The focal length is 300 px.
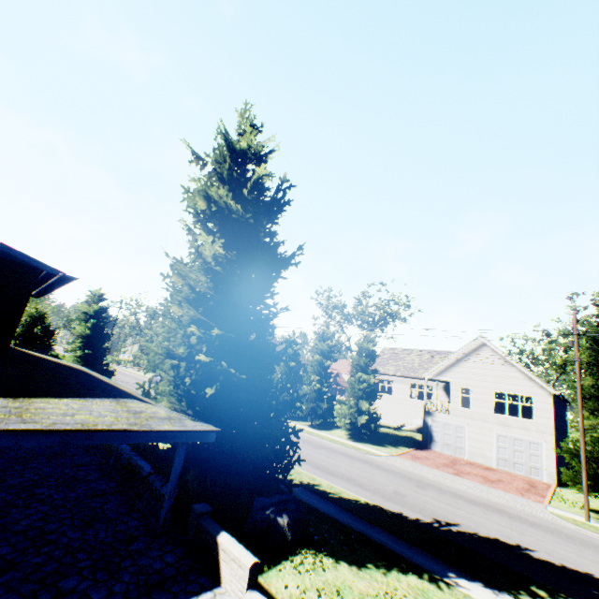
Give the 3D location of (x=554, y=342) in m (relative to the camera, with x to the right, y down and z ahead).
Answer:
(35.50, 5.93, 41.69)

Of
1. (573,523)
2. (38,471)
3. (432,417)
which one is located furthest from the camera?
(432,417)

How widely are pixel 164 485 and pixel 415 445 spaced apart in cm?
2702

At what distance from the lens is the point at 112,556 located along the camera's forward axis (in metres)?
7.27

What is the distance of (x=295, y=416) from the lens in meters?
36.2

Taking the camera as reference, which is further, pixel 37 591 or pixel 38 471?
pixel 38 471

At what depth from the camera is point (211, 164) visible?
10844mm

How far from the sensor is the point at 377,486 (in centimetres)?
1641

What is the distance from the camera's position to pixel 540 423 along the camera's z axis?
24.2 meters

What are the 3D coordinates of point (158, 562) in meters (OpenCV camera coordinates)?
(-3.46, 6.45, 7.36)

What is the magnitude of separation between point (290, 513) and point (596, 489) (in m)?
19.9

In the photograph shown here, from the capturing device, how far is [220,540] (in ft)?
24.2

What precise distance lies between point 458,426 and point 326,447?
44.1 feet

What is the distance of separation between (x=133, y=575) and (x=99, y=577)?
674 mm

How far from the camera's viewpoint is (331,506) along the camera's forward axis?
1231cm

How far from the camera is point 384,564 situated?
29.5 ft

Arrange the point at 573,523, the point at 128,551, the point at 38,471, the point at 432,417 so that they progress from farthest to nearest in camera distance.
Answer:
the point at 432,417 > the point at 573,523 > the point at 38,471 > the point at 128,551

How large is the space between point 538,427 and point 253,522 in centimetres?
2582

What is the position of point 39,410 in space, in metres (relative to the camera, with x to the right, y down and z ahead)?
(-6.06, 2.59, 6.98)

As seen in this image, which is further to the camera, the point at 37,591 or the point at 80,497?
the point at 80,497

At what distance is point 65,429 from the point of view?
6.59 m

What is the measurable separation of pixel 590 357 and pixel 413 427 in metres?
20.4

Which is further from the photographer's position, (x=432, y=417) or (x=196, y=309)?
(x=432, y=417)
